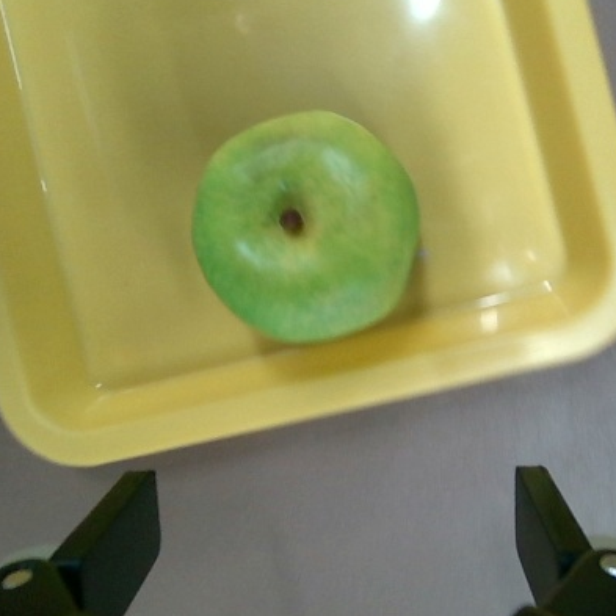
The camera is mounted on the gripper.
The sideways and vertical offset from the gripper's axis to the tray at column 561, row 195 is 0.09 m right and 0.08 m up.
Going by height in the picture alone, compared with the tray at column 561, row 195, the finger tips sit lower.
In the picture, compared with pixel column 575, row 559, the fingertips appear higher.
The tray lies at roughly 0.25 m from the camera.
